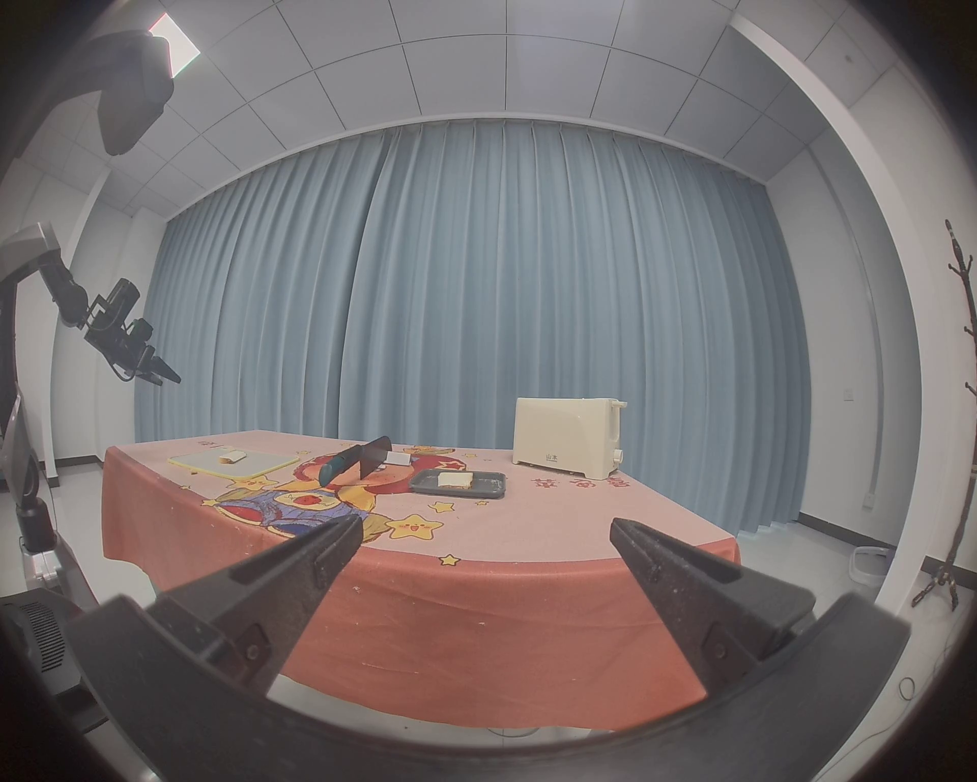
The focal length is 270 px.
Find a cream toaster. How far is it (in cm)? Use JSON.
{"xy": [575, 436], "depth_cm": 51.5}
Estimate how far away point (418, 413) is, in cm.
129.2
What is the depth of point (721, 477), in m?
1.255
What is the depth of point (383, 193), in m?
1.332
